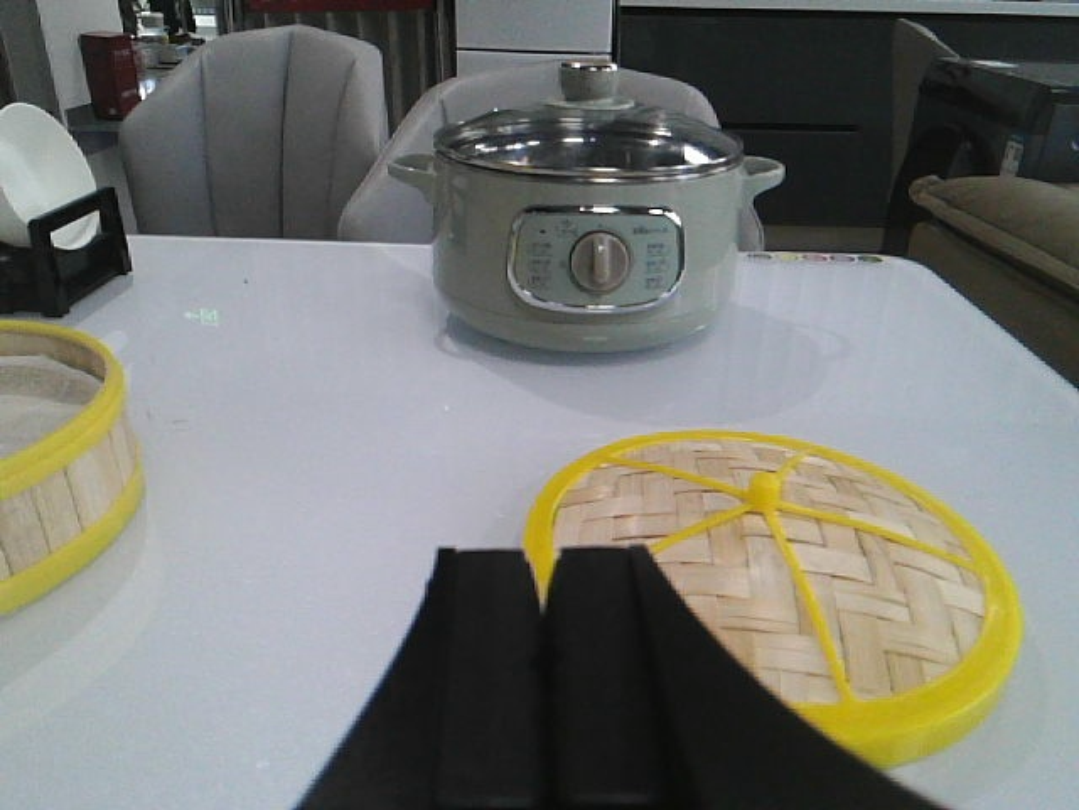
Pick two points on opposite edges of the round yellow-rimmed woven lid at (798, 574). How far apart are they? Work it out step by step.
True size ≈ 21.7 cm
Edges: (578, 459), (1003, 681)
Apparent size = √((1003 − 578)² + (681 − 459)²) = 479 px
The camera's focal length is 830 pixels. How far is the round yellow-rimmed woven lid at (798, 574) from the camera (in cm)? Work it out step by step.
Distance = focal length × true size / apparent size = 830 × 21.7 / 479 = 37.6 cm
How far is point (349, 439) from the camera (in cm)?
51.1
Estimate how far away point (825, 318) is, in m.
0.716
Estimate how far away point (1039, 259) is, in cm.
129.0
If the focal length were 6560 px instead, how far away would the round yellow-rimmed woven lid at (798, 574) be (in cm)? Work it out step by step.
Distance = focal length × true size / apparent size = 6560 × 21.7 / 479 = 297.2 cm
